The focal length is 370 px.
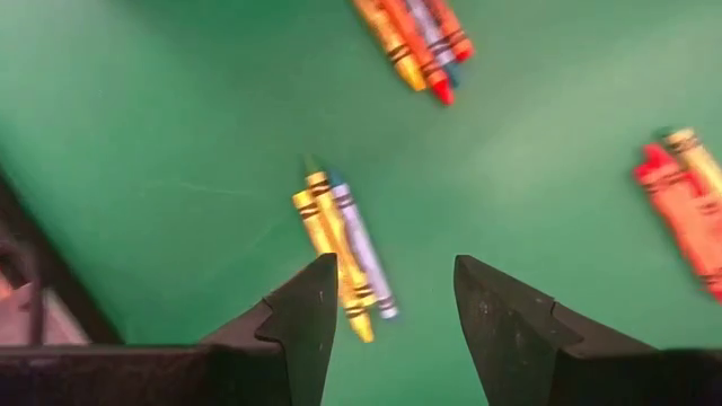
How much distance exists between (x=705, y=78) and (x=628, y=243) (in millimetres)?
93

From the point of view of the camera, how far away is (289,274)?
205 mm

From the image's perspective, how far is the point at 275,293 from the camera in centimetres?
7.8

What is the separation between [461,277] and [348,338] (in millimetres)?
129

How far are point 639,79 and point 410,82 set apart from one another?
4.75 inches

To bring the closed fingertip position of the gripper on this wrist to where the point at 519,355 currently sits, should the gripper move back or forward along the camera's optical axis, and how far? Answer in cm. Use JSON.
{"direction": "back", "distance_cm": 3.9}

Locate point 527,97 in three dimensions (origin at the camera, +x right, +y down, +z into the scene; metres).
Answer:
(0.086, -0.057, 0.192)

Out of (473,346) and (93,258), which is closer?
(473,346)

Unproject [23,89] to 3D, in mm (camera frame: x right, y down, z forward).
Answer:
(-184, -63, 196)

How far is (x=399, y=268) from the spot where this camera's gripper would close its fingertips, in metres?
0.096

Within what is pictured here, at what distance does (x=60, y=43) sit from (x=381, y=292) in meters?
0.218

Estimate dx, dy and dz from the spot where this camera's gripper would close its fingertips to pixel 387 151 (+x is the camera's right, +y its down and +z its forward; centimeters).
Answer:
(0.2, -4.8, 8.7)

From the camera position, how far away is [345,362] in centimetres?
21.1

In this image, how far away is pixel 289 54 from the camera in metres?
0.191

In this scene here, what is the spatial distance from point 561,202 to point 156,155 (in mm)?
223

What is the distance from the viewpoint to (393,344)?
8.25 inches

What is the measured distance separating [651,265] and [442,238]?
0.387 feet

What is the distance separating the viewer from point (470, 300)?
92 millimetres

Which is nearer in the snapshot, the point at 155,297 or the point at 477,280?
the point at 477,280

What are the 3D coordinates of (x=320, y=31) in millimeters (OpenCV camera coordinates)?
(-23, -91, 190)

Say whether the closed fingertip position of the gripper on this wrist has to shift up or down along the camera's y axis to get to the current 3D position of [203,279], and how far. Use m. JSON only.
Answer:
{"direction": "down", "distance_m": 0.022}

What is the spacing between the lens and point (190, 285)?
0.680 ft

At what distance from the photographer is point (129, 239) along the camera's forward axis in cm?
20.4

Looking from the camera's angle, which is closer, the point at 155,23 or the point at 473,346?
the point at 473,346

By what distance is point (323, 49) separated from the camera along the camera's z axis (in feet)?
0.626
